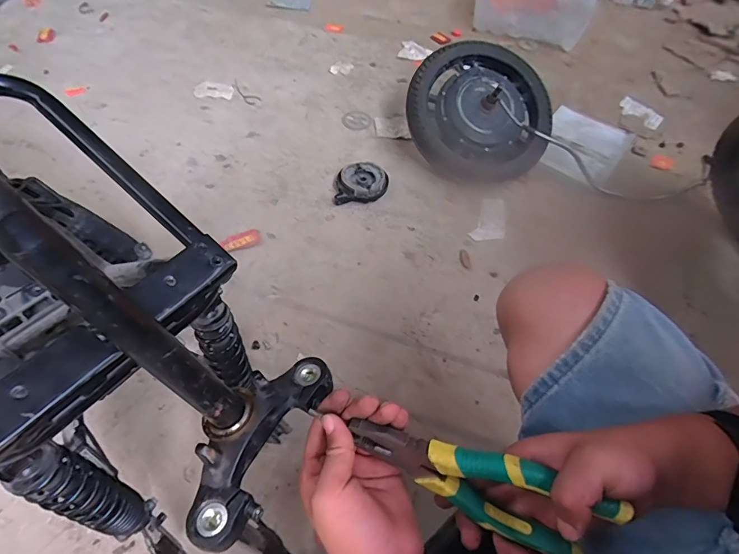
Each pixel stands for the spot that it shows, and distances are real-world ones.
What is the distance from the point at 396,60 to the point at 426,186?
754 millimetres

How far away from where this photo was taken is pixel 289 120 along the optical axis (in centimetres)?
129.0

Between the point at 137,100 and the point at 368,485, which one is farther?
the point at 137,100

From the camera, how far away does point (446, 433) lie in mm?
739

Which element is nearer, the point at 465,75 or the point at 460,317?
the point at 460,317

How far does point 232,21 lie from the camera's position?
5.488 ft

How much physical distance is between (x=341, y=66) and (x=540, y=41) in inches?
44.19

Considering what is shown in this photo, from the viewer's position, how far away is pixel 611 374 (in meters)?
0.377

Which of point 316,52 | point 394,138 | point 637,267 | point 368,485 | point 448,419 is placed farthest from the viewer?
point 316,52

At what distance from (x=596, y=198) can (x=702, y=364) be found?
927mm

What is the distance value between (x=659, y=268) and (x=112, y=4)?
2.262m

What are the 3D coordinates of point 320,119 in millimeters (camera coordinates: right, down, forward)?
(-156, -499, 1295)

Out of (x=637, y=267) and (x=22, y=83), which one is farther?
(x=637, y=267)

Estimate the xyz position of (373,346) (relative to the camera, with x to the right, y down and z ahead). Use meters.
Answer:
(0.009, 0.140, 0.827)

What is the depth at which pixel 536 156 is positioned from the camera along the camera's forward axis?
1166 mm

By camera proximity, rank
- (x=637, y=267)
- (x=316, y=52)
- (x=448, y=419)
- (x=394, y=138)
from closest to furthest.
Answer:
(x=448, y=419), (x=637, y=267), (x=394, y=138), (x=316, y=52)

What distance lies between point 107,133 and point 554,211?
131.3 centimetres

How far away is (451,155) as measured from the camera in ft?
3.674

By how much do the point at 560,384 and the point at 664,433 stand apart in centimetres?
9.8

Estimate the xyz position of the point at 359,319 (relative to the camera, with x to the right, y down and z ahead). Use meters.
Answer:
(-0.021, 0.090, 0.863)

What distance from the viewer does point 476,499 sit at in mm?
315

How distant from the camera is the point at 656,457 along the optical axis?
0.942ft

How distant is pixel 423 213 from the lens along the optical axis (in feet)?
3.508
